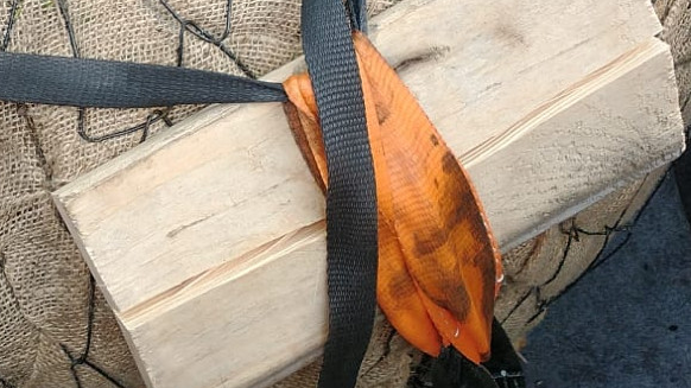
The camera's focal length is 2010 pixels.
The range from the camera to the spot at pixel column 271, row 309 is 1.30 m.
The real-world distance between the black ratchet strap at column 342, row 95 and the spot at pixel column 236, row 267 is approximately 0.13 m.
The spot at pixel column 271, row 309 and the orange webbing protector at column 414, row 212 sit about 0.11 m from each other.
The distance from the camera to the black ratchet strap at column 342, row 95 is 1.26 m.
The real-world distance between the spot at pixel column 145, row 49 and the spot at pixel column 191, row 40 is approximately 0.03 m.
